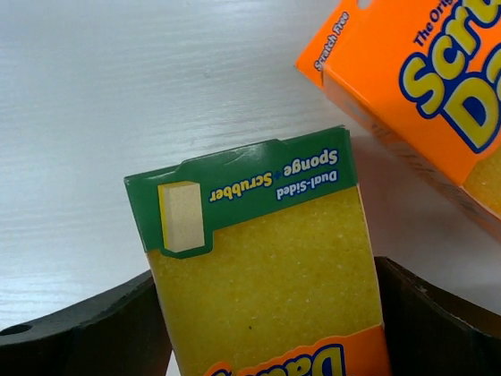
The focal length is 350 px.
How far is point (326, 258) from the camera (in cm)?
10.6
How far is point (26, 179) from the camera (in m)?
0.183
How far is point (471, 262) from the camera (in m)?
0.170
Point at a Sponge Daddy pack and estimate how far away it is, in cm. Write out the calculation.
Pixel: (268, 295)
Edges: (165, 319), (376, 276)
Size in the image = √((376 - 165)² + (319 - 276)²) = 215 px
True size ≈ 6.7 cm
Depth = focal length · true size / size in the image = 350 · 6.7 / 215 = 10.9 cm
